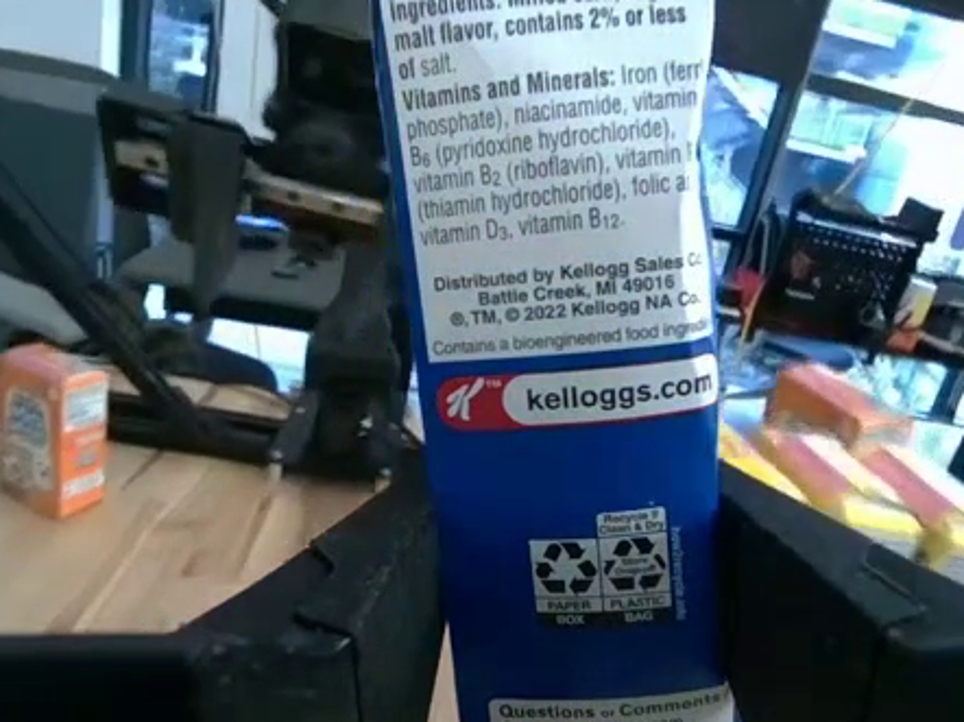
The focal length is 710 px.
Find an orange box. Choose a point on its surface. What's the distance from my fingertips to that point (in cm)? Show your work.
Where the fingertips would meet: pixel (581, 483), depth ≈ 10.9 cm
Orange box: pixel (49, 387), depth ≈ 53.1 cm
Forward = object depth − fingertip depth = 53.1 − 10.9 = 42.2 cm
Right of the fingertips ≈ -36.2 cm
Down from the fingertips ≈ 0.0 cm
Distance = √(forward² + right² + down²) = √(42.2² + (-36.2)² + 0.0²) = 55.6 cm
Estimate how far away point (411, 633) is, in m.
0.078
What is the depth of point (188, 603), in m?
0.516
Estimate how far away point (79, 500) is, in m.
0.576
